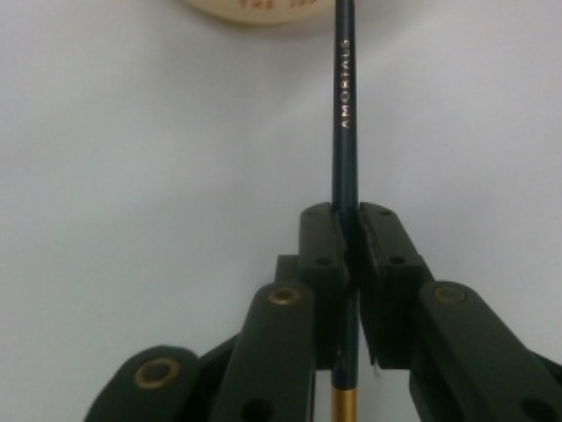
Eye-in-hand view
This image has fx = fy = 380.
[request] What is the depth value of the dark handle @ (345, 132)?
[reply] I'd say 8.7 cm.
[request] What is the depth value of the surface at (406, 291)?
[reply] I'd say 7.2 cm.
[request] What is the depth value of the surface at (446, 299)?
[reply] I'd say 6.6 cm.
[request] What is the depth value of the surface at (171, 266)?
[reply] I'd say 13.6 cm.
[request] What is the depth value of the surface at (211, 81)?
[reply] I'd say 14.8 cm.
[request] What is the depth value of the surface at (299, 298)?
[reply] I'd say 6.6 cm.
